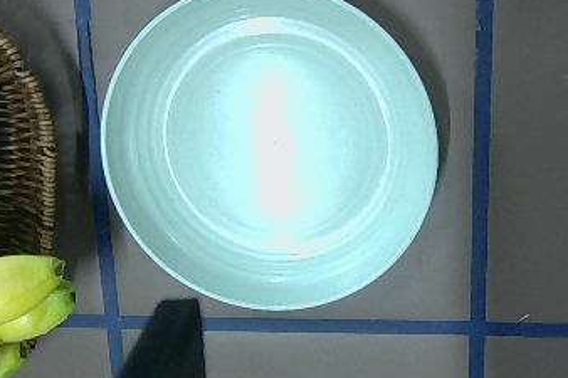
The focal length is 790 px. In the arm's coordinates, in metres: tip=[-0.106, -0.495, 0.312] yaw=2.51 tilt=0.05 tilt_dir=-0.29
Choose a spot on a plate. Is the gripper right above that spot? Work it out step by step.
Plate: at (269, 136)
Going straight down, the gripper lands at: (437, 70)
Offset right in the image: about -0.100 m
Offset up in the image: about -0.039 m
Image right, in the arm's axes = (cos(yaw), sin(yaw)) = (cos(2.51), sin(2.51)) = (-0.807, 0.590)
Image up, in the arm's axes = (-sin(yaw), cos(yaw)) = (-0.590, -0.807)
Move = offset right * image right + offset up * image up = -0.100 * (-0.807, 0.590) + (-0.039) * (-0.590, -0.807) = (0.104, -0.028) m
Target = tip + move = (-0.106, -0.495) + (0.104, -0.028) = (-0.002, -0.523) m
Length of the move = sqrt(0.104^2 + (-0.028)^2) = 0.108 m
Lined up (within 0.02 m)? 0.108 >= 0.02, so no
